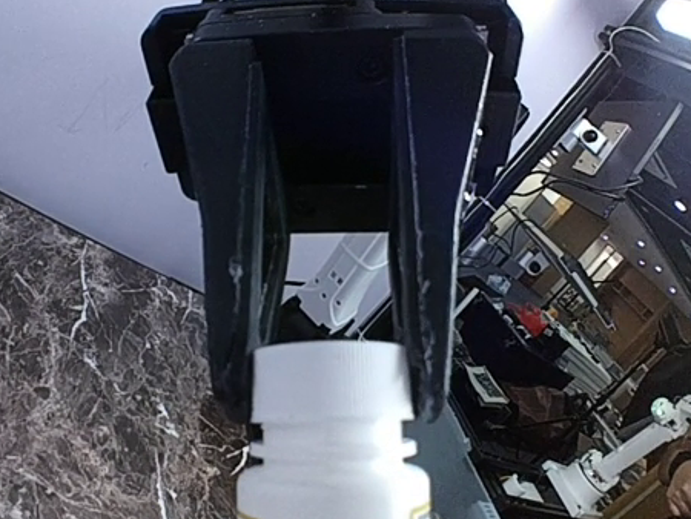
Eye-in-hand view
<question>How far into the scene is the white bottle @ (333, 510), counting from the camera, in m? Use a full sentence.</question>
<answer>The white bottle @ (333, 510) sits 0.072 m from the camera.</answer>
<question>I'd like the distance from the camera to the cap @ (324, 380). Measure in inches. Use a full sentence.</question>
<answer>Seen from the camera, the cap @ (324, 380) lies at a depth of 3.1 in.</answer>
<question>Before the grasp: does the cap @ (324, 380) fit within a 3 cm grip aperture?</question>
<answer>yes</answer>
